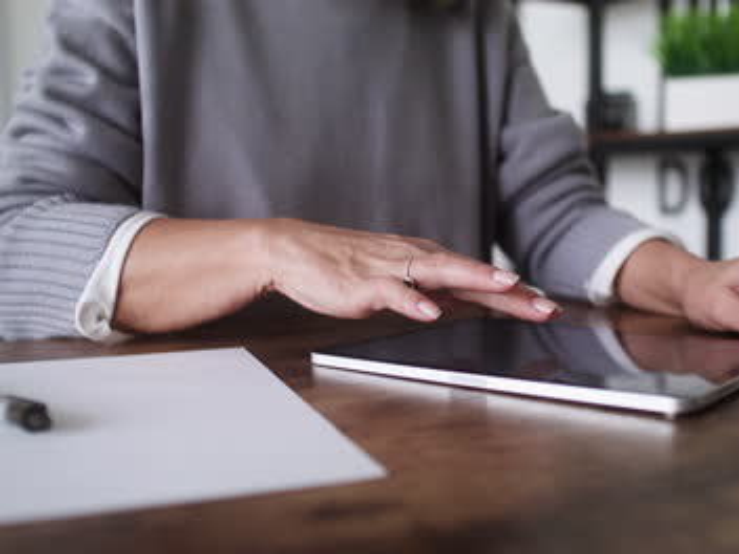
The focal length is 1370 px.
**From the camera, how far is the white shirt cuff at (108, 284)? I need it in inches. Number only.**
35.1

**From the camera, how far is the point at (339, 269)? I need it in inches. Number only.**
33.9

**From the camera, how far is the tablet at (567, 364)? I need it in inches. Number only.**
29.5

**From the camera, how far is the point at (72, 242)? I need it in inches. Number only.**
35.7

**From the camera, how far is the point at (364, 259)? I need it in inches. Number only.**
34.3

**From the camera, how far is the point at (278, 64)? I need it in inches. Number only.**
46.1

